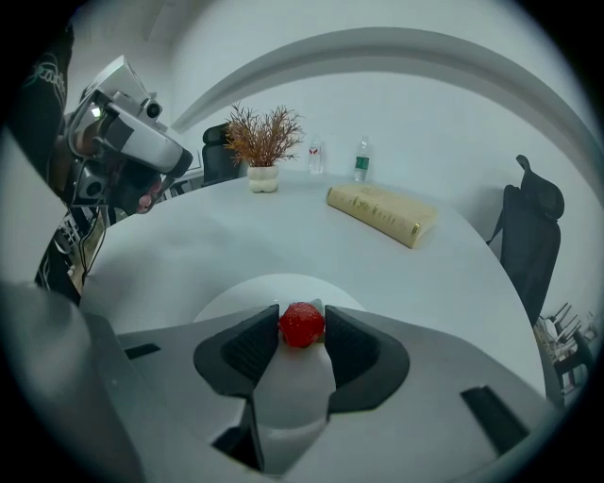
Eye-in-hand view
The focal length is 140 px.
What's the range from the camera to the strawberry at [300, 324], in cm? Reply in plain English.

Looking through the camera, the strawberry at [300, 324] is about 9.9 cm away.

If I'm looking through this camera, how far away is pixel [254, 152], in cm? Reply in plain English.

Looking through the camera, pixel [254, 152] is about 36.3 cm away.

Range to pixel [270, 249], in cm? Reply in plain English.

Pixel [270, 249] lies at roughly 19.8 cm from the camera.

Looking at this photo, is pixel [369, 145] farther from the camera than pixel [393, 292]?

Yes.

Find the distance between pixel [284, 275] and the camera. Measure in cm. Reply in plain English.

The estimated depth of pixel [284, 275] from the camera is 14.4 cm.

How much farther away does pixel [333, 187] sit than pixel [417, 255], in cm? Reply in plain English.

The distance from the camera to pixel [333, 187] exceeds that to pixel [417, 255] by 13.9 cm.

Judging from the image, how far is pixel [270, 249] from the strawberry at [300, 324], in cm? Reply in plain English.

Taking depth into account, pixel [270, 249] and the strawberry at [300, 324] are 12.0 cm apart.

